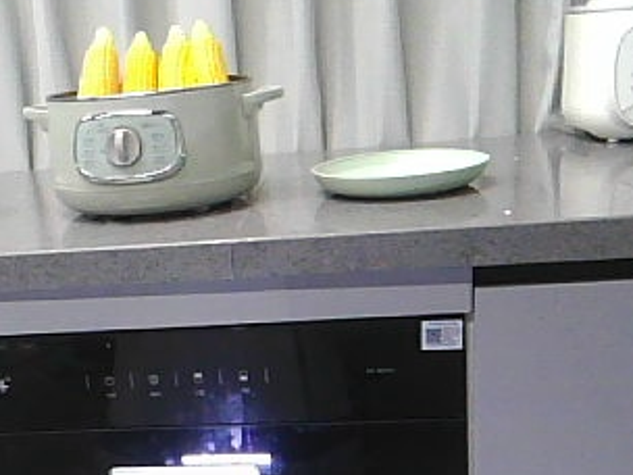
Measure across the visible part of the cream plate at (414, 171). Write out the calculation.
True size ≈ 17.6 cm
Edges: (320, 181), (486, 165)
Size in the image = √((486 − 320)² + (181 − 165)²) = 167 px
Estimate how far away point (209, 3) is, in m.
1.52
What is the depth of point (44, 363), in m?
1.08
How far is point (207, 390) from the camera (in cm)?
106.7
